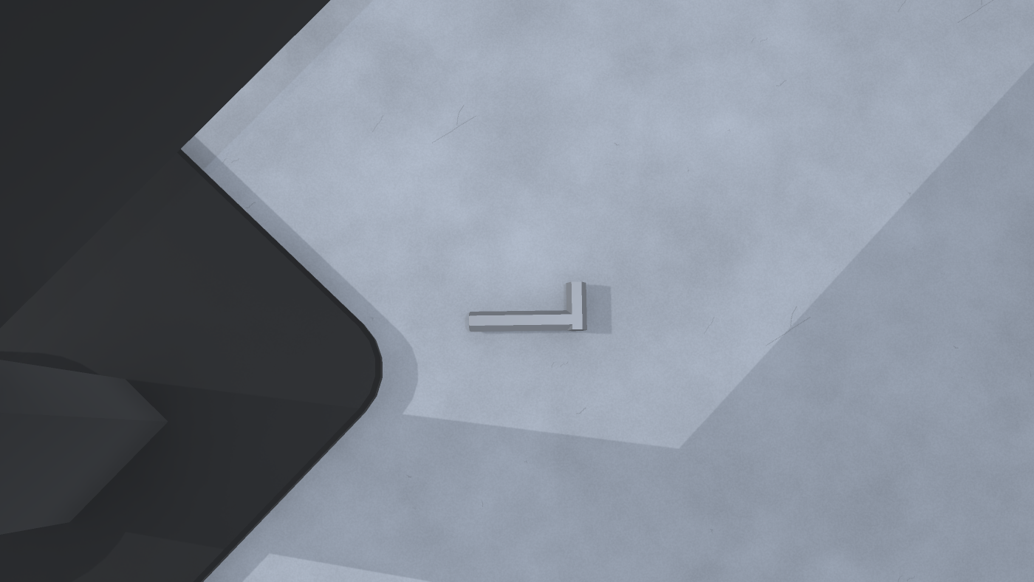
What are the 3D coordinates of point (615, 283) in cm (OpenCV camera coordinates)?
(4.1, -0.3, 47.3)

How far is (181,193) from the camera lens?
0.47m

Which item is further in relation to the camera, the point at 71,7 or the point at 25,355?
the point at 25,355

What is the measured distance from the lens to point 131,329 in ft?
1.52

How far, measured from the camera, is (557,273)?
1.555 feet

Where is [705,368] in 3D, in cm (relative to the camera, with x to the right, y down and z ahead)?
(7.8, 3.2, 46.8)

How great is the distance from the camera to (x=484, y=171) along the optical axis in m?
0.48

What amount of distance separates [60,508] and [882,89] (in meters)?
0.37

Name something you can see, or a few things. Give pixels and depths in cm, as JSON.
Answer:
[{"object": "hex key", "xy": [537, 318], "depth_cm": 46.4}]

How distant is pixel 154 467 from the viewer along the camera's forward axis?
0.46 meters

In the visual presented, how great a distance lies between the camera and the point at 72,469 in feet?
1.32

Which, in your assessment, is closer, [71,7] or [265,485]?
[71,7]

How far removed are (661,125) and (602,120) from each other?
0.083ft

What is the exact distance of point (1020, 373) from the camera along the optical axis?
0.47 m

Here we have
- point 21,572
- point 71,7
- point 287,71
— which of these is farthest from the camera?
point 287,71

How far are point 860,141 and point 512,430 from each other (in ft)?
0.63

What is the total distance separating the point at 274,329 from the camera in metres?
0.46
